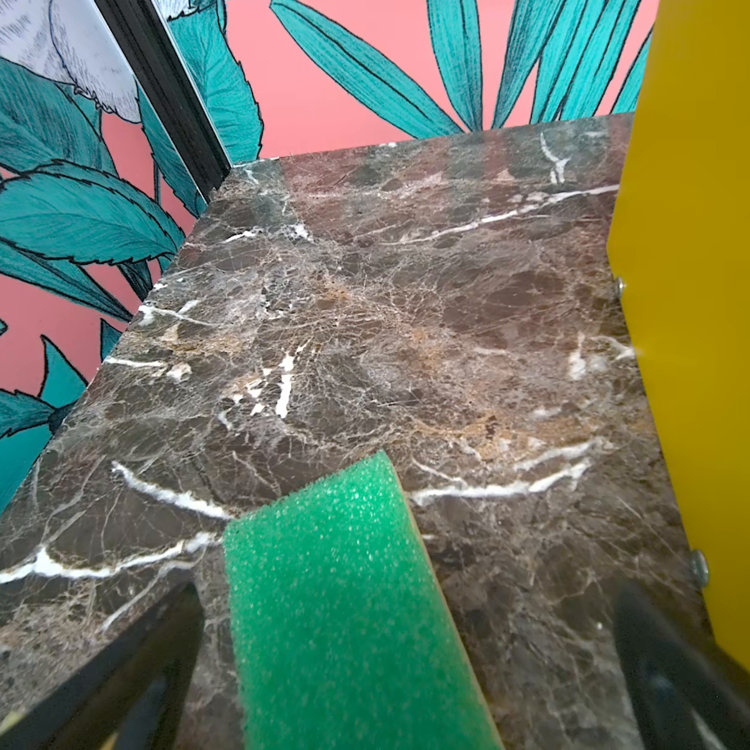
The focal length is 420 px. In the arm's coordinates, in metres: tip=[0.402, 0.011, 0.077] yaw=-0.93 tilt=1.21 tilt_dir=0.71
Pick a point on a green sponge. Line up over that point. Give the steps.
Green sponge: at (335, 617)
Spot straight below the gripper: (427, 648)
Offset right in the image ≈ -0.030 m
Offset up in the image ≈ 0.009 m
Image right, in the arm's axes = (cos(yaw), sin(yaw)) = (cos(-0.93), sin(-0.93)) = (0.598, -0.802)
Image up, in the arm's axes = (-sin(yaw), cos(yaw)) = (0.802, 0.598)
Move = offset right × image right + offset up × image up = -0.030 × (0.598, -0.802) + 0.009 × (0.802, 0.598) = (-0.011, 0.029) m
Goal = tip + move = (0.402, 0.011) + (-0.011, 0.029) = (0.391, 0.040) m
Distance to move = √((-0.011)² + 0.029²) = 0.031 m
Already lined up (within 0.02 m)? 0.031 ≥ 0.02, so no
